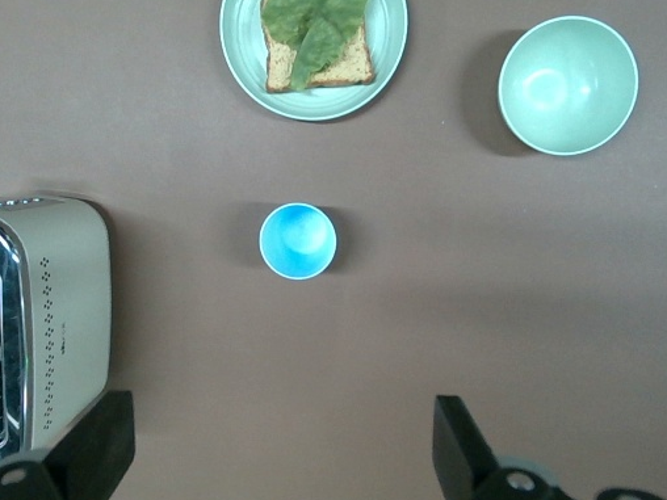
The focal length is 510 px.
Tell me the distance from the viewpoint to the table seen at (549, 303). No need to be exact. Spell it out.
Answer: Fifty-nine centimetres
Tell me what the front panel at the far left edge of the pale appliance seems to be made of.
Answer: It seems to be made of shiny metal.
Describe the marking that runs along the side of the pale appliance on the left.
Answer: A column of small dark dots
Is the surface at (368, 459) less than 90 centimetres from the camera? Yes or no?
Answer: Yes
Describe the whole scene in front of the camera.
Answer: A mint green plate holding bread topped with green leaves, a mint green bowl and a small blue cup or bowl sit on a plain brownish-grey surface. A pale toaster-like appliance stands at the left. Dark gripper fingers reach in from the bottom edge.
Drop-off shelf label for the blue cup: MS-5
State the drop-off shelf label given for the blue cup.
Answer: The drop-off shelf label for the blue cup is MS-5.
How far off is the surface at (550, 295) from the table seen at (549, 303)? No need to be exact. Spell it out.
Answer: One centimetre
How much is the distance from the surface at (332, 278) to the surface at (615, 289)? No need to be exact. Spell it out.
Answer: Thirty-two centimetres
